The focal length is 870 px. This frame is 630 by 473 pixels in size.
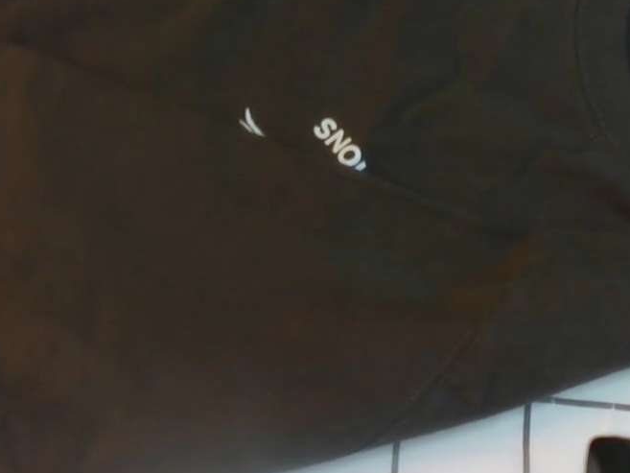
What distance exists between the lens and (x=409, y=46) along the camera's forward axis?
358 mm

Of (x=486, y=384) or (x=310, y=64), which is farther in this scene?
(x=310, y=64)

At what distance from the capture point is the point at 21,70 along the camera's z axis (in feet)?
1.185

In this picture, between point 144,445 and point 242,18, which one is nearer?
point 144,445

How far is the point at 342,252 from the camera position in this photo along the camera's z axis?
0.336 m

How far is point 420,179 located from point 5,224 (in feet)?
0.521

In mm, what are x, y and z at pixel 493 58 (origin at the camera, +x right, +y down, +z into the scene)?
(73, -73, 355)

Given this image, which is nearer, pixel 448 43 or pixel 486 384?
pixel 486 384

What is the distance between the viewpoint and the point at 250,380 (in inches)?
12.74

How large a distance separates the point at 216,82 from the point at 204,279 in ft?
0.265

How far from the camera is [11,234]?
1.127 ft

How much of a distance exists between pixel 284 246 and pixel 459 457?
10.4cm

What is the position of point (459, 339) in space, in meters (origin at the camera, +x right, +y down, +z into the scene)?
(0.055, 0.039, 0.324)

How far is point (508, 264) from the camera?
0.331 meters

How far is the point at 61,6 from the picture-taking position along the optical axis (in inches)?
14.49

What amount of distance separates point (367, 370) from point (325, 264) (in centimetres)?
4.4

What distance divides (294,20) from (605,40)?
129 millimetres

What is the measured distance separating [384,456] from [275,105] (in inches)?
5.69

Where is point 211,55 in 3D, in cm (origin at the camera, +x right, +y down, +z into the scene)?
(-4.1, -7.3, 36.1)

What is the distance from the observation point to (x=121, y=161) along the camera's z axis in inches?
13.78

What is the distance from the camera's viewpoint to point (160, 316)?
332 mm
